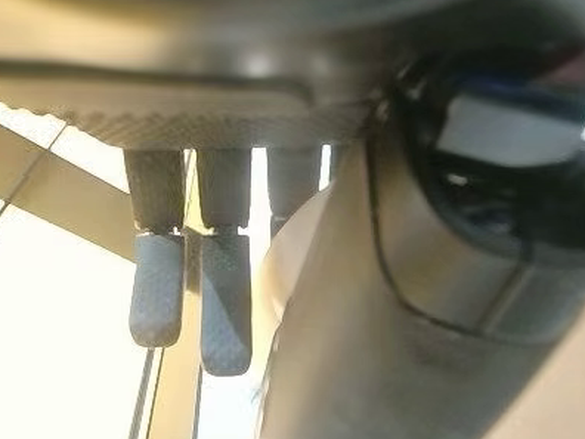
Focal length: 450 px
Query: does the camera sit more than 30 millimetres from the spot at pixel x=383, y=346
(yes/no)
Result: yes
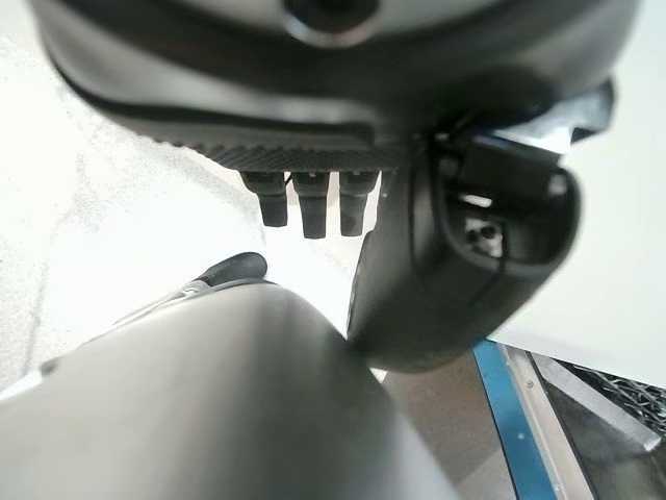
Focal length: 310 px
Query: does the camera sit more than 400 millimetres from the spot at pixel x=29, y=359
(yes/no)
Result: yes
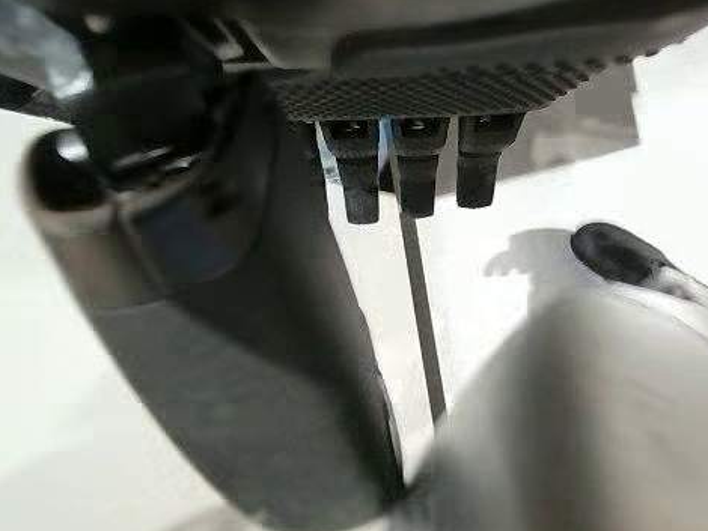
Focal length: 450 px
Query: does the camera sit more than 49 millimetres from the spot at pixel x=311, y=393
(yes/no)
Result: yes
